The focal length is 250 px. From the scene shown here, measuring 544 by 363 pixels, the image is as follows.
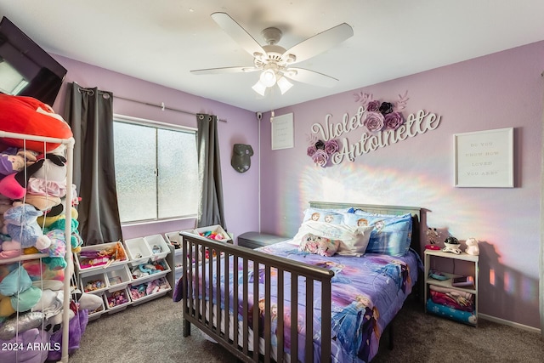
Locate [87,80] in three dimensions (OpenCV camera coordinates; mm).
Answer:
(-1776, -972, 2420)

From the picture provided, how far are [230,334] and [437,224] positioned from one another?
2.22 meters

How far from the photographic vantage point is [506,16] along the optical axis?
1.73 meters

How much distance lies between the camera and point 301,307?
4.58ft

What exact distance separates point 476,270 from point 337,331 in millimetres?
1647

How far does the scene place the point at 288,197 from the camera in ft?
12.3

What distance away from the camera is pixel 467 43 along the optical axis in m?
2.08

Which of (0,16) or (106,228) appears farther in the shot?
(106,228)

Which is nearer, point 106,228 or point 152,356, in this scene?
point 152,356

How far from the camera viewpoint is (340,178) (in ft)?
10.6

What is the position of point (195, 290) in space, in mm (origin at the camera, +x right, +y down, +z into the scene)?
(-582, 832, 1927)

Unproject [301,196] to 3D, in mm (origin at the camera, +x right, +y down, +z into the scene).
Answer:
(422, 220, 3627)

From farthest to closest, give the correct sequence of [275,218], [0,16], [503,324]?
[275,218], [503,324], [0,16]

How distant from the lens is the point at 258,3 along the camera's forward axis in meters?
1.59

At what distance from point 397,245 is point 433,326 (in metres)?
0.72

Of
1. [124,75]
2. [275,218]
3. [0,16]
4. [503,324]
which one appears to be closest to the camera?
[0,16]

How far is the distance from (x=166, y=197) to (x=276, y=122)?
192cm

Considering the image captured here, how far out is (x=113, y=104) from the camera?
8.52 ft

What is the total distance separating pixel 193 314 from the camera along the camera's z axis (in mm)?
1990

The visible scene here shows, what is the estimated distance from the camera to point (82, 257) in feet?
7.61

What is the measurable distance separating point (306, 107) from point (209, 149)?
4.80 feet

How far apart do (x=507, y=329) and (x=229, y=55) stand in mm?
3387

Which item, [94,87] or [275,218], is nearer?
[94,87]
